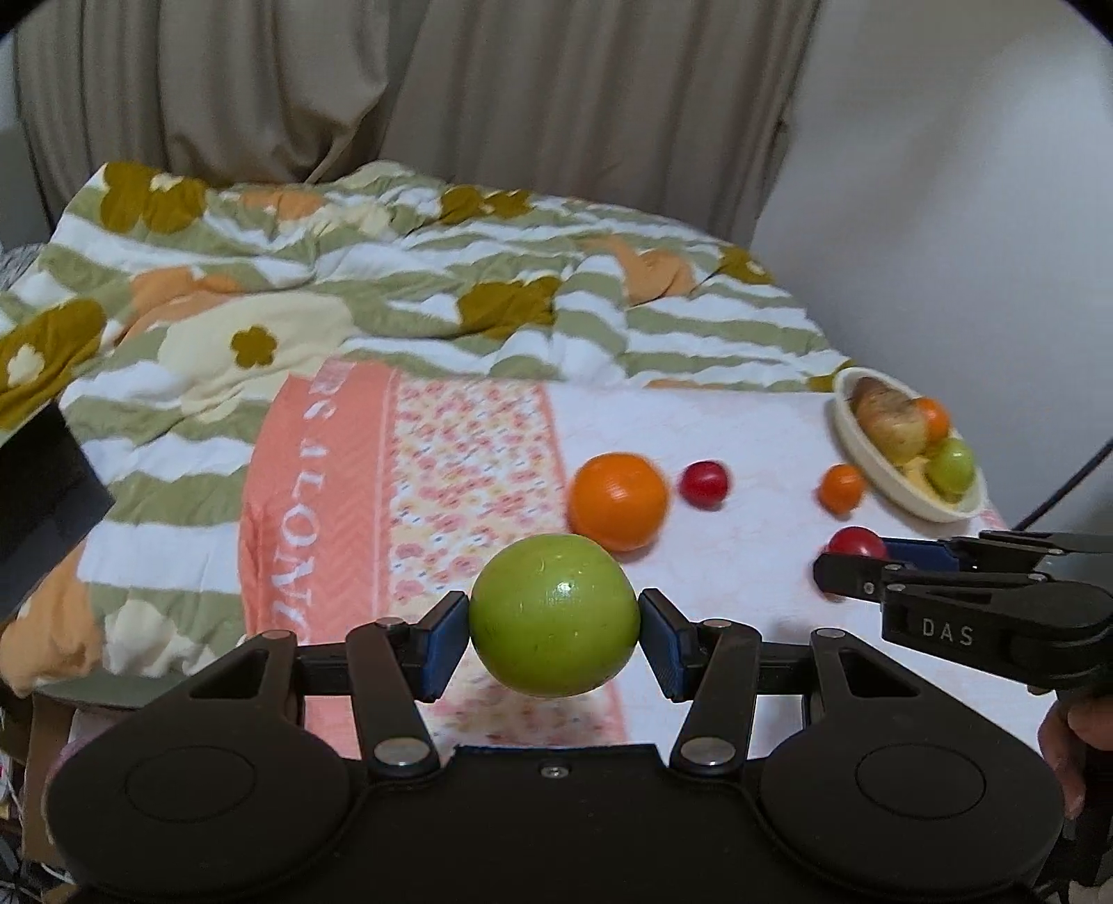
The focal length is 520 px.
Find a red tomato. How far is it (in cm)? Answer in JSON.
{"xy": [705, 481], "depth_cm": 32.5}
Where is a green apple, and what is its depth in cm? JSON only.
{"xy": [554, 619], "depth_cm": 12.7}
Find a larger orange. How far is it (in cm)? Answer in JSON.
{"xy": [616, 497], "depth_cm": 27.5}
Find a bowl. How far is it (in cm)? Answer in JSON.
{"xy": [863, 453], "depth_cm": 38.2}
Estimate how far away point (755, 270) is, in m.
1.12
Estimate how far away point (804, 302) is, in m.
1.21
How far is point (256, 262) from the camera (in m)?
0.70
